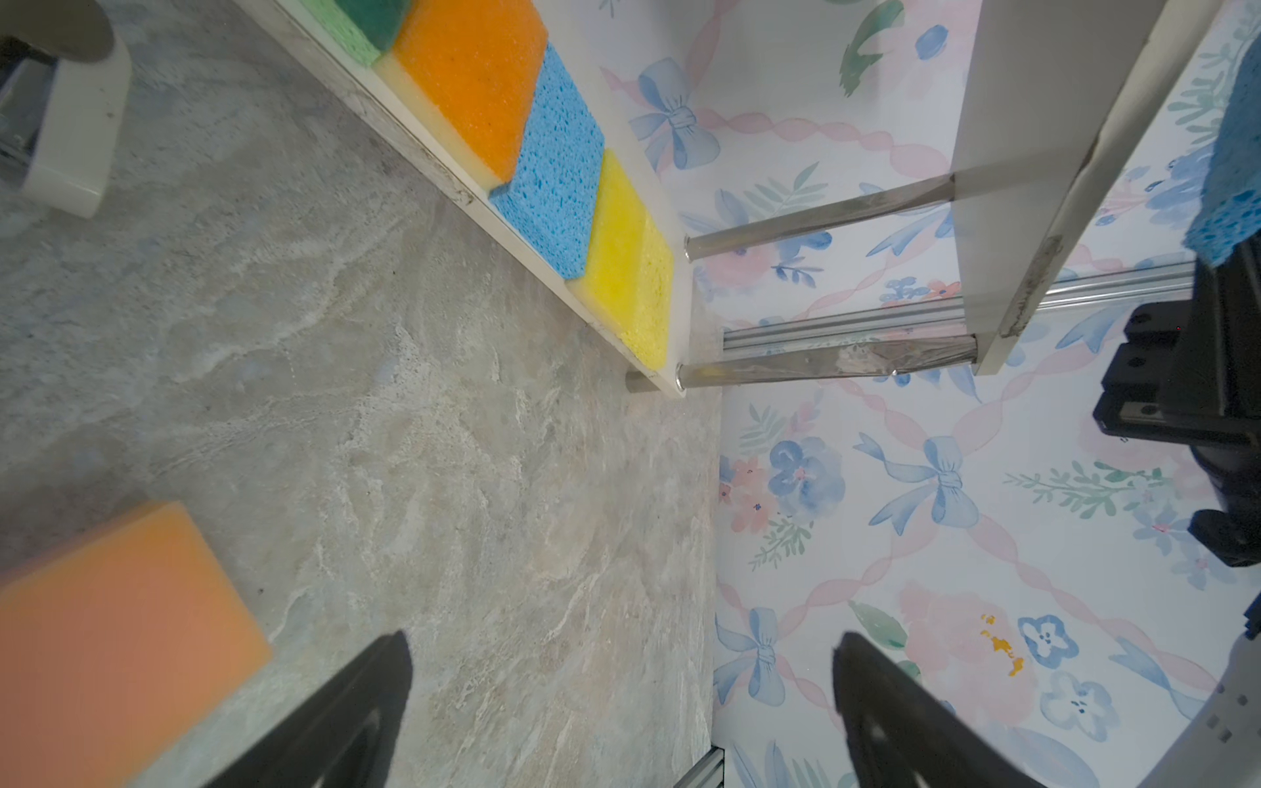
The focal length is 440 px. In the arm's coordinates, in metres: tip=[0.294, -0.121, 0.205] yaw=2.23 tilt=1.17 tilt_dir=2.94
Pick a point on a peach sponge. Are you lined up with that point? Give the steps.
Peach sponge: pixel (116, 641)
Going straight down, the gripper lands at: (244, 584)
Offset right in the image ≈ -0.034 m
Offset up in the image ≈ -0.011 m
Image right, in the arm's axes = (cos(yaw), sin(yaw)) = (cos(2.23), sin(2.23)) = (-0.612, 0.790)
Image up, in the arm's axes = (-sin(yaw), cos(yaw)) = (-0.790, -0.612)
Move = offset right × image right + offset up × image up = -0.034 × (-0.612, 0.790) + (-0.011) × (-0.790, -0.612) = (0.029, -0.020) m
Goal = tip + move = (0.294, -0.121) + (0.029, -0.020) = (0.323, -0.141) m
Distance to move = √(0.029² + (-0.020)²) = 0.035 m
Lined up (within 0.02 m)? 0.035 ≥ 0.02, so no
